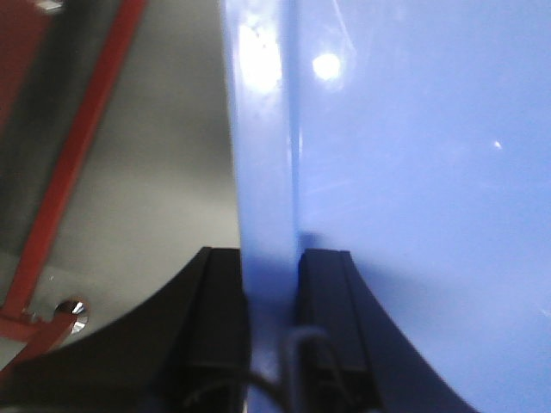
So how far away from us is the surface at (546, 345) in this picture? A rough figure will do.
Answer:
6 in
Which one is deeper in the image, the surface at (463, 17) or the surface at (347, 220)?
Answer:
The surface at (347, 220)
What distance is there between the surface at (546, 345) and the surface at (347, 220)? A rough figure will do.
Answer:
3 in
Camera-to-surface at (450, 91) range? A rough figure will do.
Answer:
4 in
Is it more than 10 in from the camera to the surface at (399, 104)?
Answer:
No
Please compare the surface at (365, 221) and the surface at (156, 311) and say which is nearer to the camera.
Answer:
The surface at (156, 311)
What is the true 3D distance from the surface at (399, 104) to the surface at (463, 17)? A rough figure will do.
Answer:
1 in
